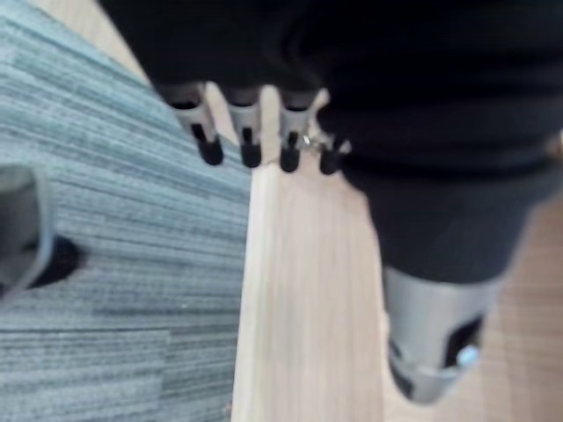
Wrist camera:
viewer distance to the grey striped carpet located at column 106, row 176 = 14.8 in
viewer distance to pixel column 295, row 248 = 20.0 in
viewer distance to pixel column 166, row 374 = 15.0 in
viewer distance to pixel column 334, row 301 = 21.7 in
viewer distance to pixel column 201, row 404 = 16.0 in
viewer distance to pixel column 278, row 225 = 19.3 in
